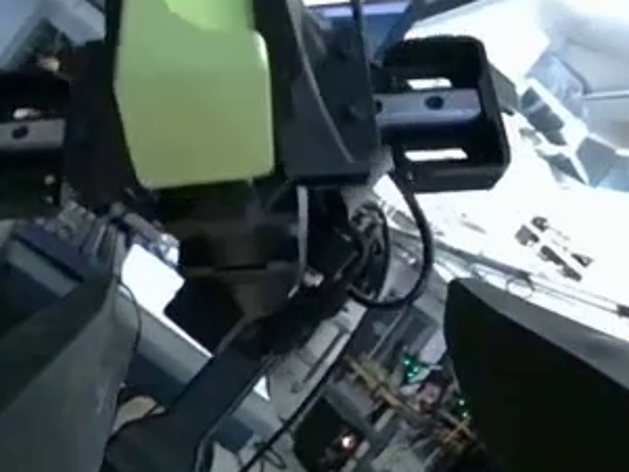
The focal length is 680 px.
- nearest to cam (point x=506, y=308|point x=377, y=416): Point x=506, y=308.
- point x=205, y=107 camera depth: 13.0 cm.
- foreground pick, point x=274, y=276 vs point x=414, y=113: Point x=414, y=113.
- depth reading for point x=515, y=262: 438.1 cm.
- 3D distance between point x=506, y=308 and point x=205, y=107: 6.7 cm.
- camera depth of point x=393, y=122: 23.2 cm.
